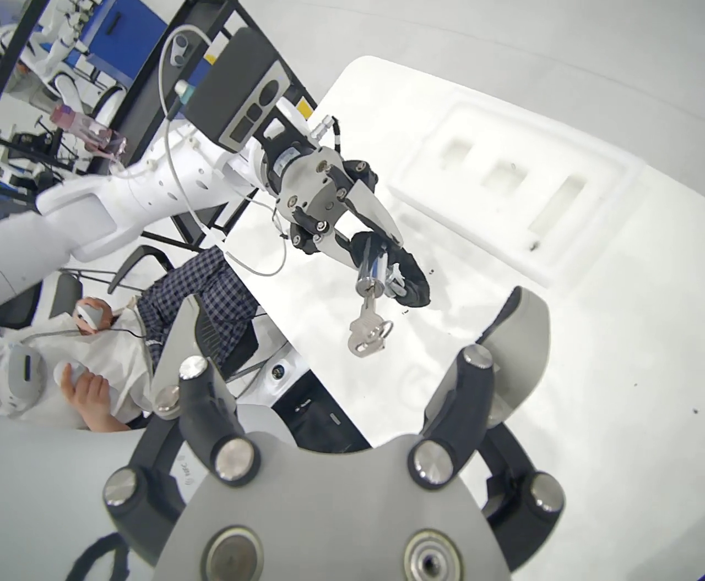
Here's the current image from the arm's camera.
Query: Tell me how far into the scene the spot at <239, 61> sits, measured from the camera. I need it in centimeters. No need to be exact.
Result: 15
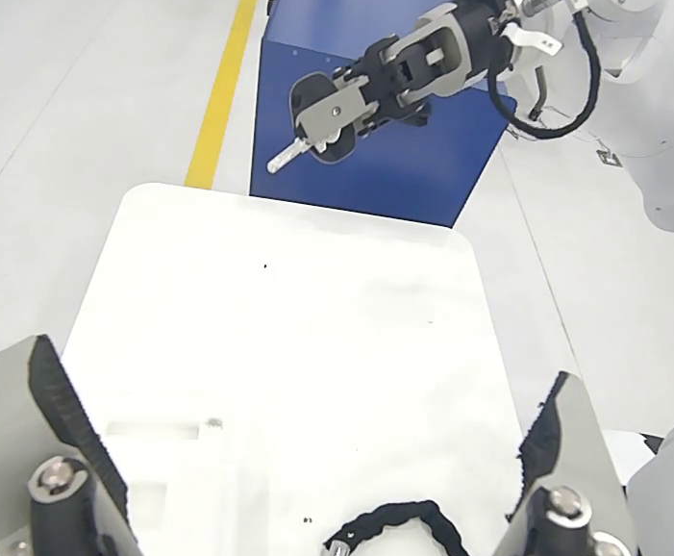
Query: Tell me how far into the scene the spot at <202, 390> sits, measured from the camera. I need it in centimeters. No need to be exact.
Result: 51
